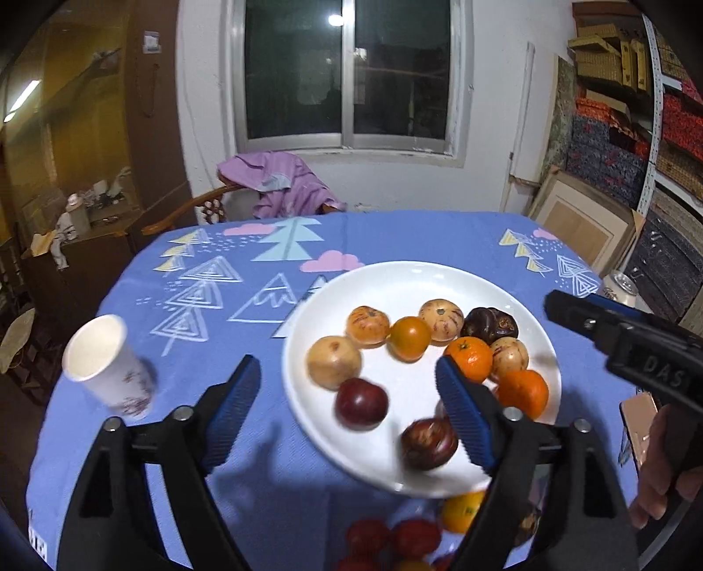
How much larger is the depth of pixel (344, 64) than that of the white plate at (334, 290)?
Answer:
65.0cm.
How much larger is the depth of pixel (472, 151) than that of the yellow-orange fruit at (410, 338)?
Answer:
89.6cm.
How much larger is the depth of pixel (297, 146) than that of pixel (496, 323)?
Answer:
97.1cm.
